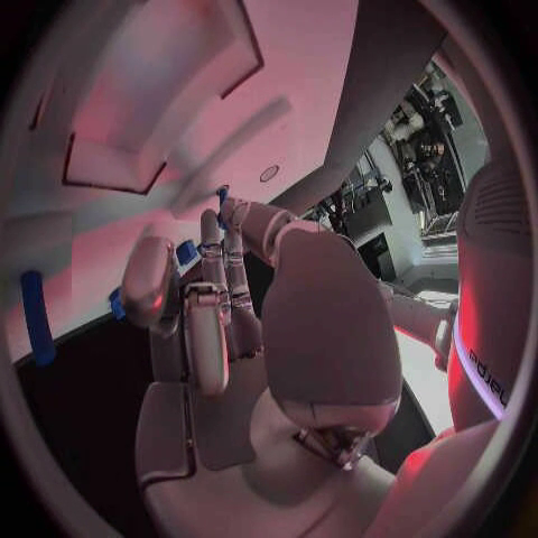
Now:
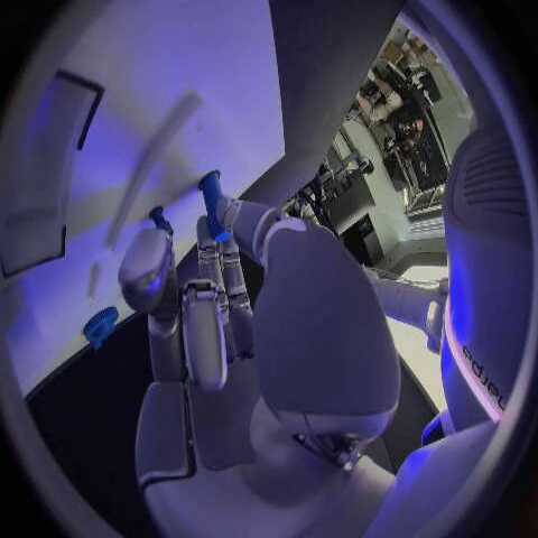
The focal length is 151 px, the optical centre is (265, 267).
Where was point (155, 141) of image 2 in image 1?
[250, 125]
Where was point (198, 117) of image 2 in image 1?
[283, 118]
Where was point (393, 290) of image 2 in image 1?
[406, 306]
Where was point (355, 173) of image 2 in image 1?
[374, 190]
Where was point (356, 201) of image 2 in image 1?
[373, 218]
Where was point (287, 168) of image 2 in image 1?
[320, 177]
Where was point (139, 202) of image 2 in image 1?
[216, 174]
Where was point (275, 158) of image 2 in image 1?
[314, 167]
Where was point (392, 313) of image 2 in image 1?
[403, 328]
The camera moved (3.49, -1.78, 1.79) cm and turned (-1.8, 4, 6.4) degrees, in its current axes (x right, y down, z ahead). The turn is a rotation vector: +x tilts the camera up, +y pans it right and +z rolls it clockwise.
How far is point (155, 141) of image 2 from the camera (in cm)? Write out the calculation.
Same point in image 1: (250, 125)
Lens distortion: too large to triangulate
Depth ≈ 5.5 cm
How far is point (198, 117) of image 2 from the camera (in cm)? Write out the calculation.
Same point in image 1: (283, 118)
Lens distortion: too large to triangulate
Depth ≈ 6.5 cm
